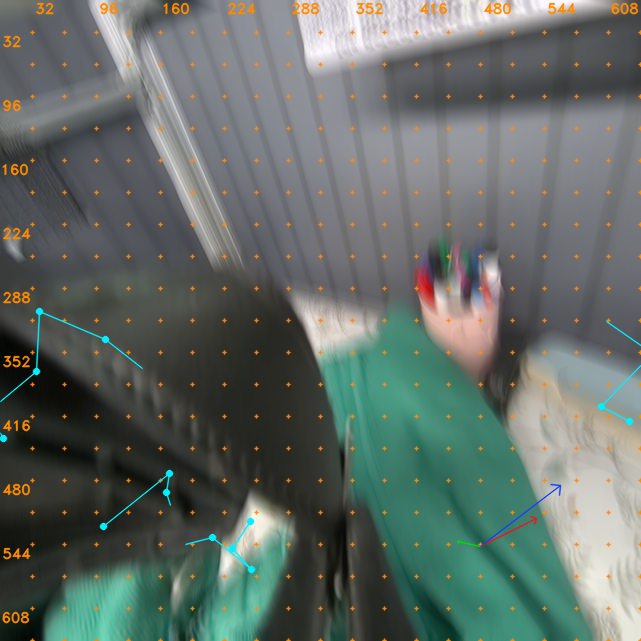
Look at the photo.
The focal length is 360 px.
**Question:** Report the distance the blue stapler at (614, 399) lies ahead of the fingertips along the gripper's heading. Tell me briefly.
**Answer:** Looks like 21.5 cm.

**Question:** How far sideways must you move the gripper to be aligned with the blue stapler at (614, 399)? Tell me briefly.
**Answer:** For the blue stapler at (614, 399): 26.1 cm right.

